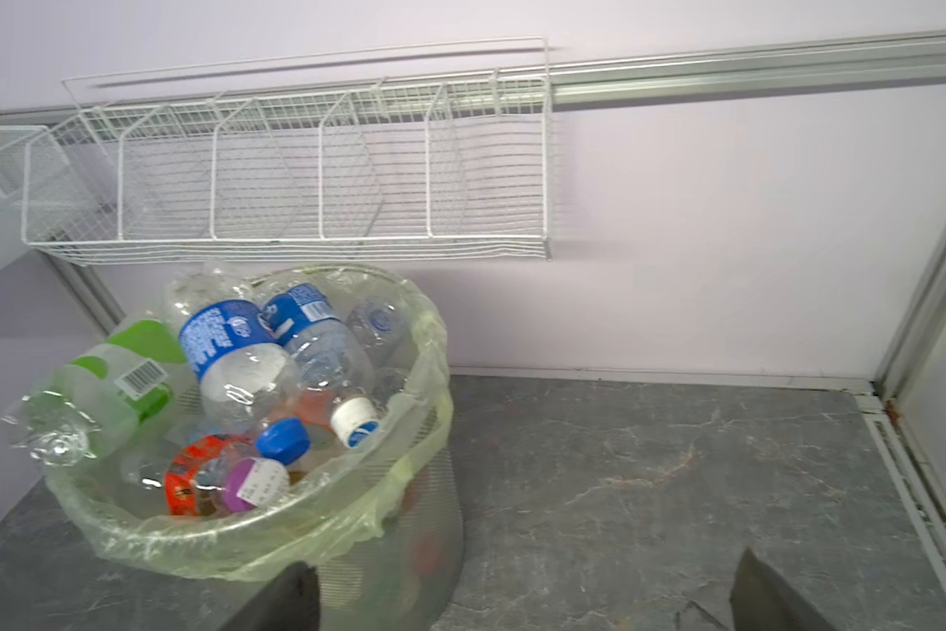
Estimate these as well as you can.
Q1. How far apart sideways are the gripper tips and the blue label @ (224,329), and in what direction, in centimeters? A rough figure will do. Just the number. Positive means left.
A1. 20

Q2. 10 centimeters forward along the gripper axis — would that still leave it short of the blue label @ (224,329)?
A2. Yes

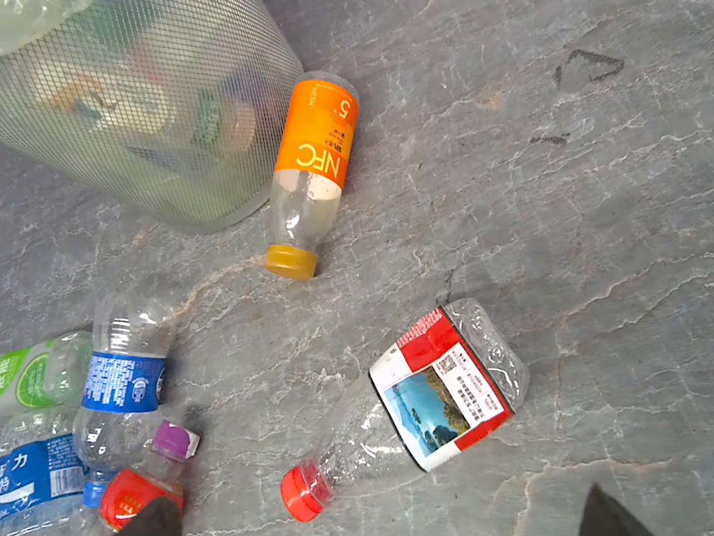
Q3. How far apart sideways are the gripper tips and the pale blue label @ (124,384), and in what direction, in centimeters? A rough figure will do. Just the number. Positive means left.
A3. 20

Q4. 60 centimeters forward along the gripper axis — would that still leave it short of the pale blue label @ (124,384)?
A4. No

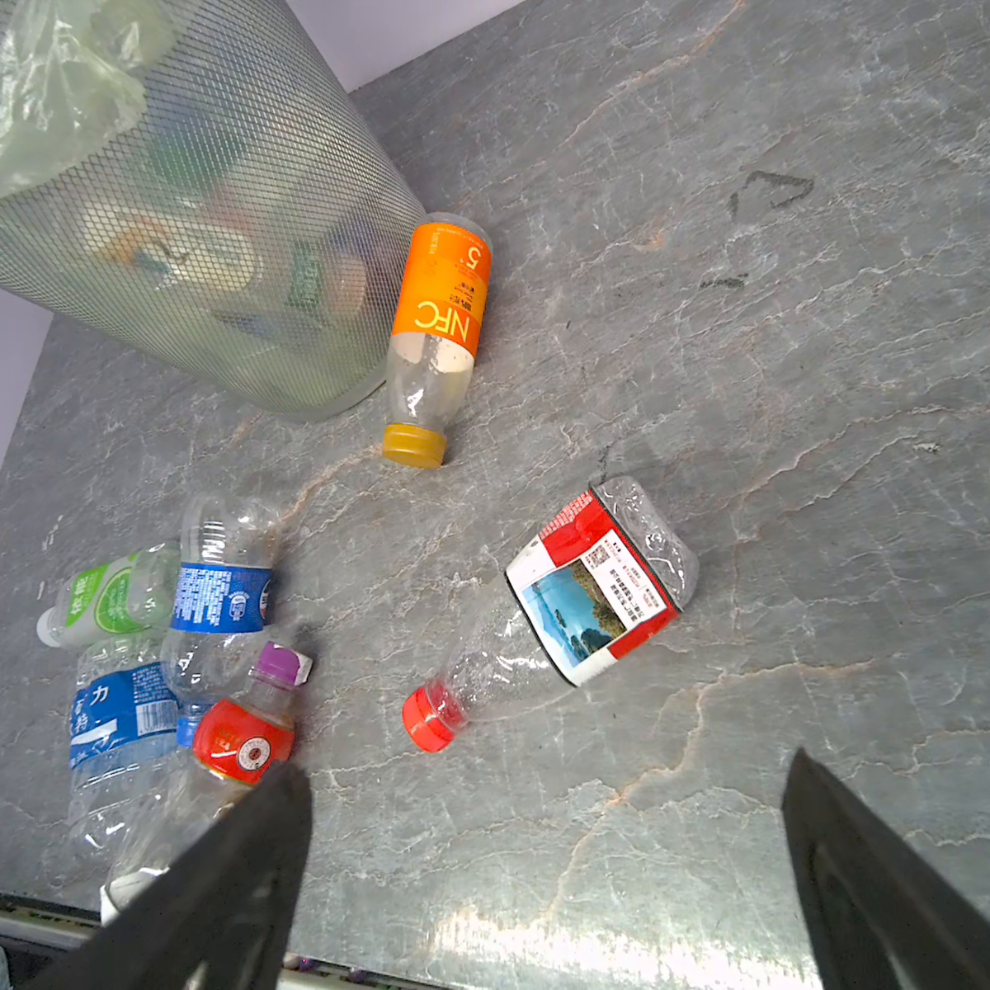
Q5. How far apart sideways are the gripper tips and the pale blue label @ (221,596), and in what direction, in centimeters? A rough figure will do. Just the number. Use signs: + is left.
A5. 21

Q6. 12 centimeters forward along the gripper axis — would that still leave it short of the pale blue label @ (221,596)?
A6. Yes

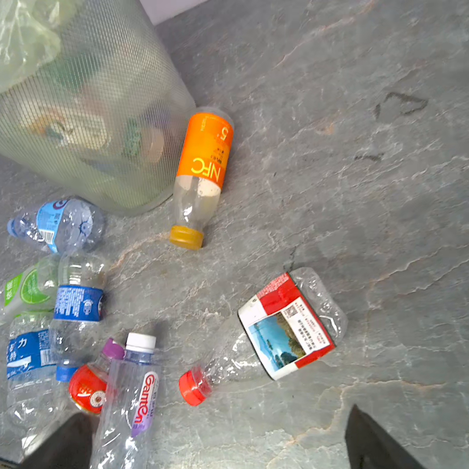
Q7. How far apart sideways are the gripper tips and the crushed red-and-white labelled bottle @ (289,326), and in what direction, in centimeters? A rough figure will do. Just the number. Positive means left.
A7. -7

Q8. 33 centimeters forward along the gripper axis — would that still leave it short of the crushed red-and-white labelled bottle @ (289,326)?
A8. No

